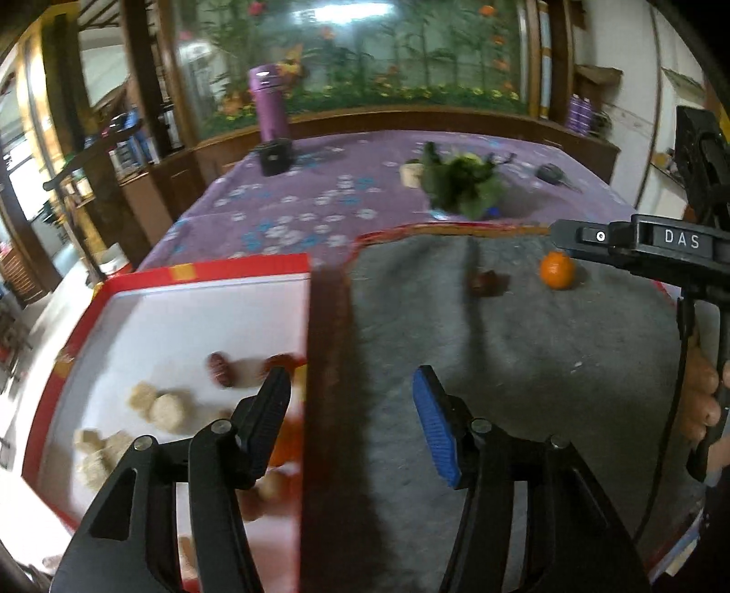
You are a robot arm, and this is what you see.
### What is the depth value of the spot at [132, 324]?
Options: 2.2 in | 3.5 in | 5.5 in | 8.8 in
8.8 in

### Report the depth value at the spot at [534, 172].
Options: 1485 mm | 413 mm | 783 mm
413 mm

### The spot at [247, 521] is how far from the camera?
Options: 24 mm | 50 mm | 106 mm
106 mm

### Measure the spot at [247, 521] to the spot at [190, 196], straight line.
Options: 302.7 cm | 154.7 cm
154.7 cm

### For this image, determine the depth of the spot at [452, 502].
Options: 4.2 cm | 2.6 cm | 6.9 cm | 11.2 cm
11.2 cm

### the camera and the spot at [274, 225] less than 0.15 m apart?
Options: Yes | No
No

